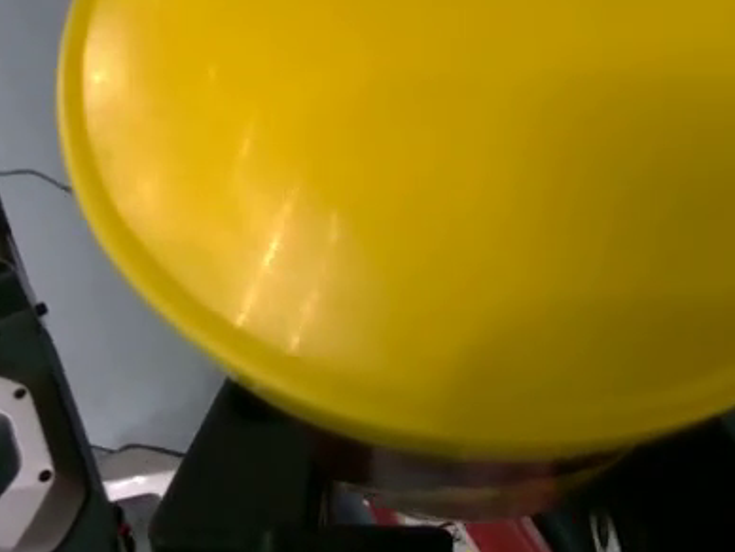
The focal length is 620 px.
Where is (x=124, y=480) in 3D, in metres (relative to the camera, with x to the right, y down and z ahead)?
(-0.370, 0.312, 0.968)

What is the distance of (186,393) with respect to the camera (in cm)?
120.6

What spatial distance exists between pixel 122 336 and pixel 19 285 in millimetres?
874

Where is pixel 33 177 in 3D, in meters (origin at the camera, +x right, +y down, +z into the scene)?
(-0.777, -0.231, 1.461)

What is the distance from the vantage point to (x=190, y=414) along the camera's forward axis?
1190 mm

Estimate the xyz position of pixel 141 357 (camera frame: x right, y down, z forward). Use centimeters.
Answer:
(-45.1, 16.2, 126.0)

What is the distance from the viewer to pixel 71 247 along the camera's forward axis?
4.539 feet

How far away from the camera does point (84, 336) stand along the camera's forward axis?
129.8 cm

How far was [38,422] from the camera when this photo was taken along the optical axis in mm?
405

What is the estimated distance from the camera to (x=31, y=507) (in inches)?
14.86

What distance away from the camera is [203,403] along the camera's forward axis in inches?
46.94

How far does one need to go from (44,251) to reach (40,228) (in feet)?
0.199

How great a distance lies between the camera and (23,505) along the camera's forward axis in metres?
0.379

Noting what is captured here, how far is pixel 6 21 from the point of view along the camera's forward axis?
5.416 feet
